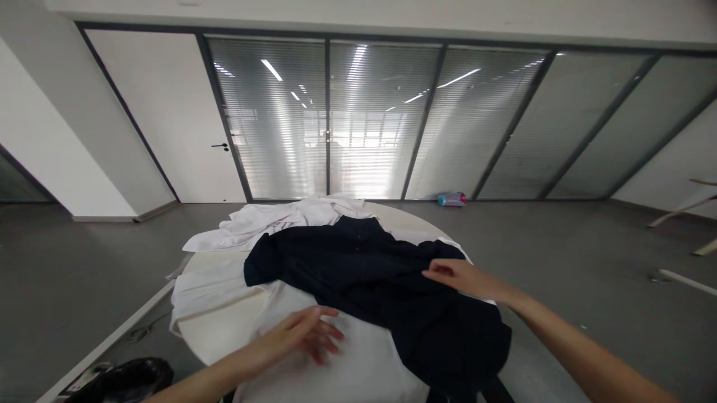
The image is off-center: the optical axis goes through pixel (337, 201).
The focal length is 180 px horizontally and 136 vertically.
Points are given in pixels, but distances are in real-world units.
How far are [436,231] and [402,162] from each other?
196.1 cm

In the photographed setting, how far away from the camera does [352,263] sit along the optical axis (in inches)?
16.72

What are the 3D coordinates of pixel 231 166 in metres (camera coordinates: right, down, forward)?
(-1.286, -0.561, 2.142)

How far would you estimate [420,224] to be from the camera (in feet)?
2.22

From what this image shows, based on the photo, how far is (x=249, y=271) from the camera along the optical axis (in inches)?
16.85

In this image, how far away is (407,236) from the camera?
578 mm

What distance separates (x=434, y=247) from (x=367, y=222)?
22.3cm

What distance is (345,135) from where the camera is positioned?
5559mm

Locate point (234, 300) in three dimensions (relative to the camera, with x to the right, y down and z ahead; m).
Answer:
(-0.213, 0.272, 0.367)

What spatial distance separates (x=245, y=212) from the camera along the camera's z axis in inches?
26.43

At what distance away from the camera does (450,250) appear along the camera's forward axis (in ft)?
1.64

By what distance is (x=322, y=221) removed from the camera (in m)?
0.61

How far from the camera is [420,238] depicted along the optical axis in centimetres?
57.1

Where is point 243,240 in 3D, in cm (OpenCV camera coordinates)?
(-29.7, 16.3, 55.8)
